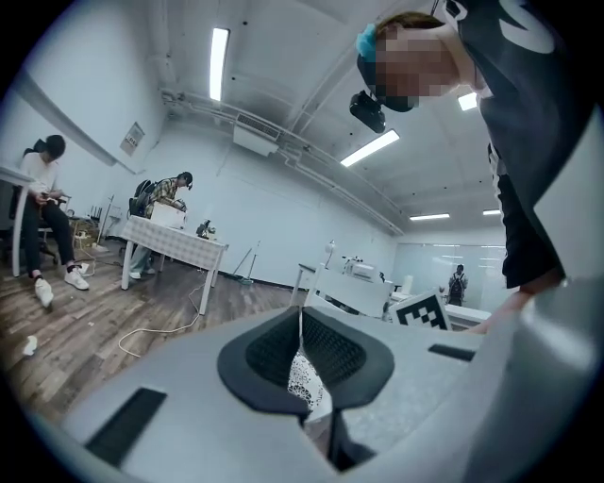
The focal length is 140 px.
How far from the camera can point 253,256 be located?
10.116ft

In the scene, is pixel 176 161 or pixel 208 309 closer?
pixel 208 309

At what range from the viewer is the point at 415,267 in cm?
419.0

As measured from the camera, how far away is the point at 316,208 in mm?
3778

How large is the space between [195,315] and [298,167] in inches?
127.53

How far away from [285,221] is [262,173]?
1.276 metres

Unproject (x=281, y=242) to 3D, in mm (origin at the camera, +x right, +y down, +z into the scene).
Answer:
(-431, 106, 3360)

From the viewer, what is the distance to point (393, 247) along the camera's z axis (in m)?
5.441

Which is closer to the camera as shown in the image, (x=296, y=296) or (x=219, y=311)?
(x=219, y=311)

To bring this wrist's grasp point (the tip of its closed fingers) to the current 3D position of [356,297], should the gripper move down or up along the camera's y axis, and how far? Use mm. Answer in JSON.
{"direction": "down", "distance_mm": 145}

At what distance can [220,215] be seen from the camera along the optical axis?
276.8 centimetres

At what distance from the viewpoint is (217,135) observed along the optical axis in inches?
102.92

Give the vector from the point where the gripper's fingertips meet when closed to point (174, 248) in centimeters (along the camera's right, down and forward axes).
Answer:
(-115.6, 4.0, 94.4)

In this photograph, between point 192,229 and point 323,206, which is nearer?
point 192,229

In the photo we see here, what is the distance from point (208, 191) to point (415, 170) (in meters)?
5.033

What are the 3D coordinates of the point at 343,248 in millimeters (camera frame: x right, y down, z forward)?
(1327, 305, 4168)

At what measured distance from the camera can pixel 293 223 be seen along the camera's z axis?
11.476 feet

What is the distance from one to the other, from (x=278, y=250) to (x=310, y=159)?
8.123 feet

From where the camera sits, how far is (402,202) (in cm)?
456.3

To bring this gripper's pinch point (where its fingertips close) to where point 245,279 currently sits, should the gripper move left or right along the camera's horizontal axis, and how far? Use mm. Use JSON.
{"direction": "left", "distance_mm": 1111}

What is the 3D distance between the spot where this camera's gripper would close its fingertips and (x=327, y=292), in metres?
0.485

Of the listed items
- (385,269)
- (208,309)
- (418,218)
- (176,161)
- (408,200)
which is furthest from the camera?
(385,269)

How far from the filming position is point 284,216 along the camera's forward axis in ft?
11.130

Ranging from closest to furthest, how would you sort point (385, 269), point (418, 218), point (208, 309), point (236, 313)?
1. point (208, 309)
2. point (236, 313)
3. point (418, 218)
4. point (385, 269)

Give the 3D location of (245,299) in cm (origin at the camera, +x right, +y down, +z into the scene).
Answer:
(-82.4, 93.6, 200.5)

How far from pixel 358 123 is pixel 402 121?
2.850ft

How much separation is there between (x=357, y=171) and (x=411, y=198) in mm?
2285
